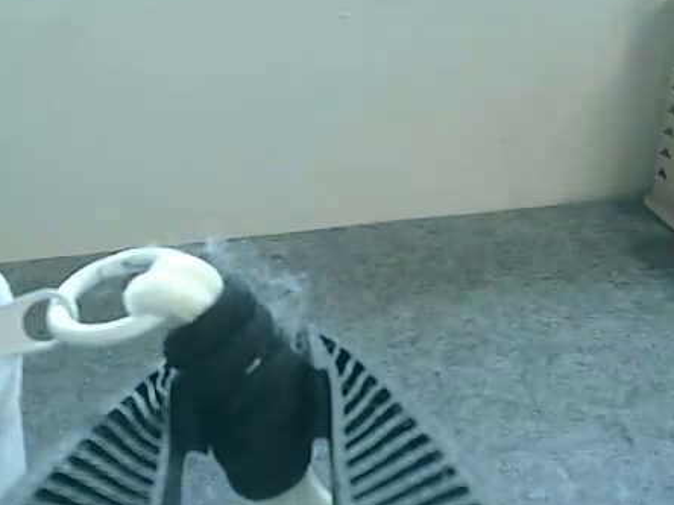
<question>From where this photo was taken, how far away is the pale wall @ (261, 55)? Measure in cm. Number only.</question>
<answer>45.2</answer>
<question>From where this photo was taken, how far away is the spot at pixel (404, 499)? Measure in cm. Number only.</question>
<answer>9.1</answer>
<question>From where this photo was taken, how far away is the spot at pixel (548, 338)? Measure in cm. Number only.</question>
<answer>40.6</answer>
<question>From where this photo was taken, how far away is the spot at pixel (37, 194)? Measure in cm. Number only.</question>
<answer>46.9</answer>
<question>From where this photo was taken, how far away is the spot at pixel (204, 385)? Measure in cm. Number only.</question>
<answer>11.3</answer>
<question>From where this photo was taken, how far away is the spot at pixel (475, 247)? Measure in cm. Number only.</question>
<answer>49.6</answer>
